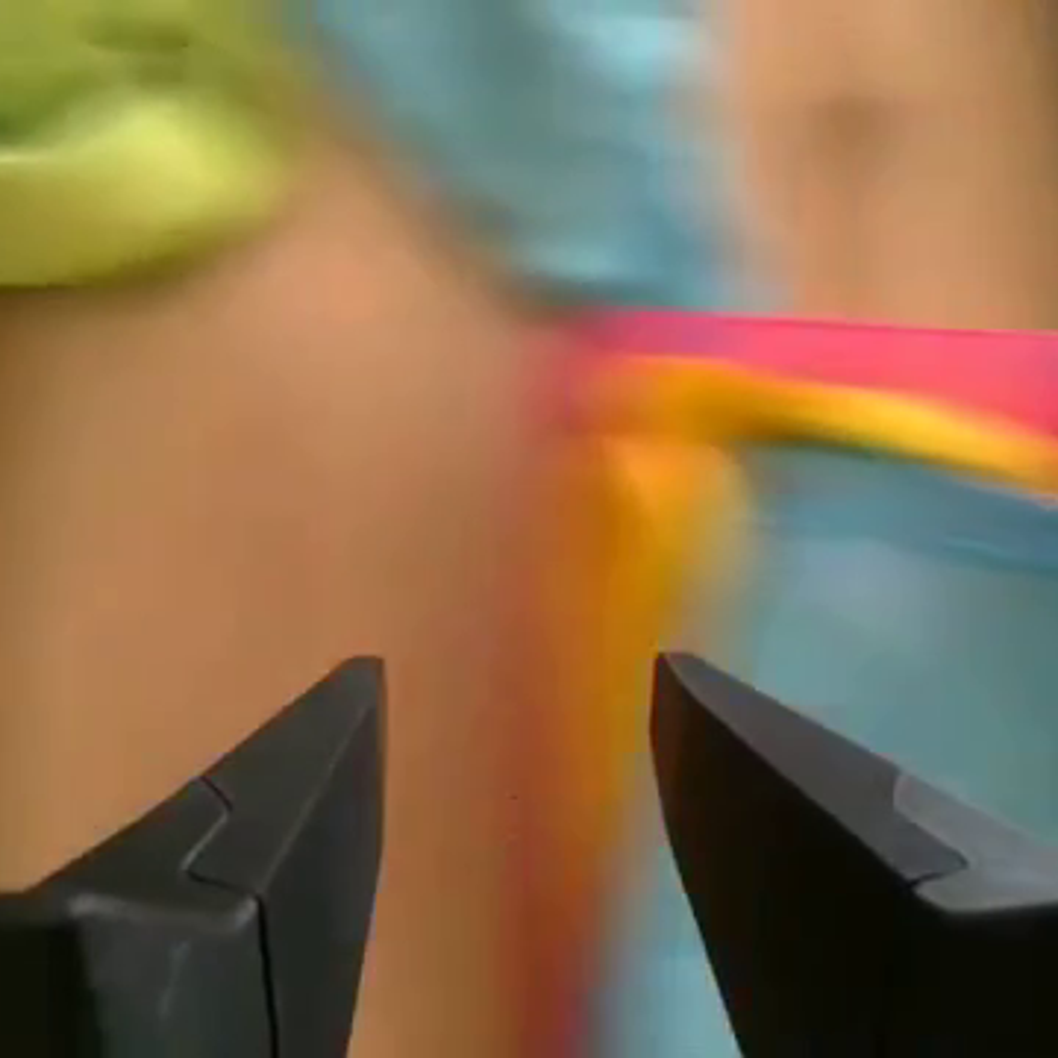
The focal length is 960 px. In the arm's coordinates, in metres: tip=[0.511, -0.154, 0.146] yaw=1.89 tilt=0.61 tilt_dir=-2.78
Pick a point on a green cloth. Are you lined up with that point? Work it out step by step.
Green cloth: at (16, 142)
Going straight down, the gripper lands at: (489, 743)
Offset right in the picture ~ -0.128 m
Offset up in the picture ~ 0.157 m
Picture right, in the arm's axes = (cos(yaw), sin(yaw)) = (cos(1.89), sin(1.89)) = (-0.314, 0.949)
Picture up, in the arm's axes = (-sin(yaw), cos(yaw)) = (-0.949, -0.314)
Move = offset right * picture right + offset up * picture up = -0.128 * (-0.314, 0.949) + 0.157 * (-0.949, -0.314) = (-0.109, -0.171) m
Target = tip + move = (0.511, -0.154) + (-0.109, -0.171) = (0.402, -0.325) m
Length of the move = sqrt((-0.109)**2 + (-0.171)**2) = 0.203 m
Lined up (within 0.02 m)? 0.203 >= 0.02, so no
